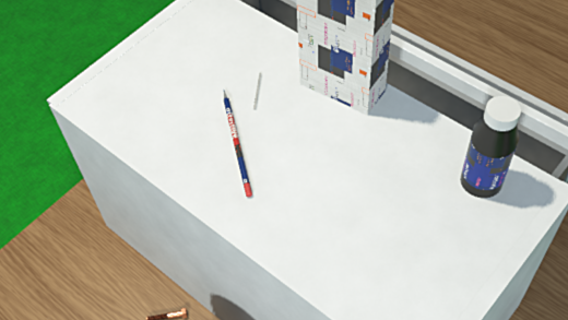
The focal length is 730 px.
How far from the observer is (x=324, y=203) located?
0.740 meters

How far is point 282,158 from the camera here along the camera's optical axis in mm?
775

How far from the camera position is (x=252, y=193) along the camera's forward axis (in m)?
0.751

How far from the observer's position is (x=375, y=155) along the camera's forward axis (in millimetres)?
772

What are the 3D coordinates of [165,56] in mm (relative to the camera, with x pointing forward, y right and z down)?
(872, -143, -125)

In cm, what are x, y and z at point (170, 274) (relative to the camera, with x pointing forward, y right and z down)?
(98.5, -15.4, 15.6)

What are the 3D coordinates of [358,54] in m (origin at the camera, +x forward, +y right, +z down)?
(0.738, 0.076, -0.107)

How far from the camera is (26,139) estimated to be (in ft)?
7.579

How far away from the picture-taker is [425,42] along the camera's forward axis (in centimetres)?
106.8

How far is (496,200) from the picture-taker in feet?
2.405

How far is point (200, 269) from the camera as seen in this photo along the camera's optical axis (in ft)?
2.828

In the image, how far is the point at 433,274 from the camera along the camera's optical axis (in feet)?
2.259
